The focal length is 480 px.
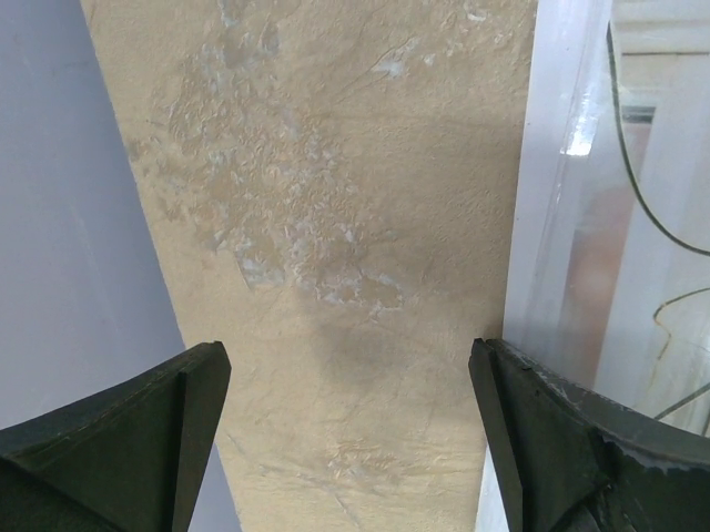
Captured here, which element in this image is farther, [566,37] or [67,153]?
[67,153]

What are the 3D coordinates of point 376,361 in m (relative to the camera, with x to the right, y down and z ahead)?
(0.008, 0.035, 0.173)

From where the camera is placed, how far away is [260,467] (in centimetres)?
23.0

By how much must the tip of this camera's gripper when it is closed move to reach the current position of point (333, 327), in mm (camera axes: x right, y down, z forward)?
(-7, -3, 31)

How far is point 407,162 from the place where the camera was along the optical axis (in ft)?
0.471

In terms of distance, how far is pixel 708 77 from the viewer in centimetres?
10.0

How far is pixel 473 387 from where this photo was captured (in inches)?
6.12

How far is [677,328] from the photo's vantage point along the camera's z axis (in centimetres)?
11.8

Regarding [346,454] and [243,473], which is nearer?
[346,454]

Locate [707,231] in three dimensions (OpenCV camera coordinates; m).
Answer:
(0.083, -0.008, 0.108)

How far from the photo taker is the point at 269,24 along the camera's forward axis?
154 millimetres

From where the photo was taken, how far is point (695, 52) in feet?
0.326

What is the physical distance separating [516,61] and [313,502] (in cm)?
19.9

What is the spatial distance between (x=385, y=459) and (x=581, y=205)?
0.403 ft

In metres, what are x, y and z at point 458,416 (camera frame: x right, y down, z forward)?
(0.036, 0.052, 0.162)

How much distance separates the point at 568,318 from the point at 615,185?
39 mm

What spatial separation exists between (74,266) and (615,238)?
8.85 inches

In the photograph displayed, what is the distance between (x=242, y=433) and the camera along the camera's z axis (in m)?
0.229

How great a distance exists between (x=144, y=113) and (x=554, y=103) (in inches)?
6.17

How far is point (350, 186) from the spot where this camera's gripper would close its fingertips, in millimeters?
53

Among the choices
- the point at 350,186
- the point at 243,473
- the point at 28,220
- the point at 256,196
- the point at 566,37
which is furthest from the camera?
the point at 243,473

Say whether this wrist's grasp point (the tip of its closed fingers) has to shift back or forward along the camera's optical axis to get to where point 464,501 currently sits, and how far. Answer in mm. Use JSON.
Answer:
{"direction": "forward", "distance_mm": 25}

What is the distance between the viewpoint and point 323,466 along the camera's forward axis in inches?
8.14

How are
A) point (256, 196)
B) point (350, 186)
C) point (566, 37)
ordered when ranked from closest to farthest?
1. point (566, 37)
2. point (350, 186)
3. point (256, 196)

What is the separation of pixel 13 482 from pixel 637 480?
83mm

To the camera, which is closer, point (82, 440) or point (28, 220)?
point (82, 440)

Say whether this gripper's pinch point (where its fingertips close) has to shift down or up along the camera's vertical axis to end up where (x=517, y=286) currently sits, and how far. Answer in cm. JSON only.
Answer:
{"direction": "up", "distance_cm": 2.0}
